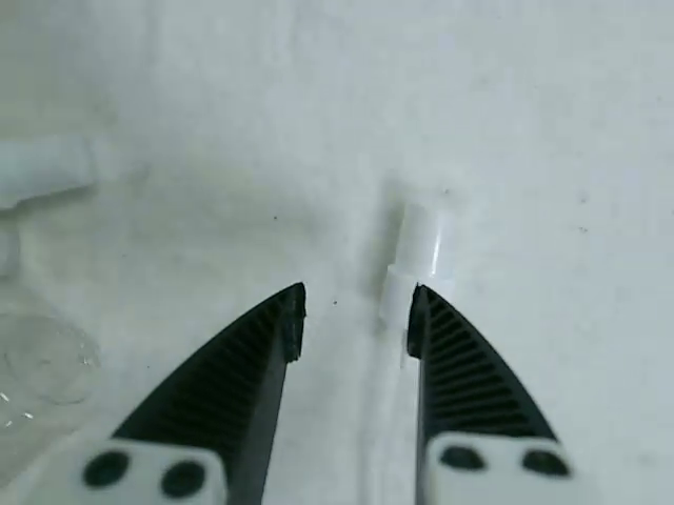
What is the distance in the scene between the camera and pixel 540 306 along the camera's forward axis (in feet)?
0.551

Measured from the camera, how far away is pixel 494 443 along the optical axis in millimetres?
81

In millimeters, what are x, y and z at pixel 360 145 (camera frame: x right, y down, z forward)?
(5, -35, 153)

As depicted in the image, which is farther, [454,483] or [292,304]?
[292,304]

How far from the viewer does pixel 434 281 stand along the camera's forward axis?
0.164 meters

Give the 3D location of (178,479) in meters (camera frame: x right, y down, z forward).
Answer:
(-0.026, 0.035, 0.074)

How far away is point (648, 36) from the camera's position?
0.147 meters

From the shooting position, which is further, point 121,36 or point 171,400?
point 121,36

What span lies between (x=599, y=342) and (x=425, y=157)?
0.093 m

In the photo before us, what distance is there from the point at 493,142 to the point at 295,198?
0.219 ft

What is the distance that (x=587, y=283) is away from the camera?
6.54 inches

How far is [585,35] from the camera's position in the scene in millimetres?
147

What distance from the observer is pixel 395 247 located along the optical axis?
0.161 meters

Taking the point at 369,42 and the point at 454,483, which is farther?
the point at 369,42

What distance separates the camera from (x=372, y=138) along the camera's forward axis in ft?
0.500

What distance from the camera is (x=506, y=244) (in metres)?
0.162

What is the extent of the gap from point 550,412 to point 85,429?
0.567ft

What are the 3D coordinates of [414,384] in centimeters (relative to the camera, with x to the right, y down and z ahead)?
(2.5, 4.8, 17.4)

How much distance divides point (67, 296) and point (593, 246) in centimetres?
18.0

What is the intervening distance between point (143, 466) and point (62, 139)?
110mm

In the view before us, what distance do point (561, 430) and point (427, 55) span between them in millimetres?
145
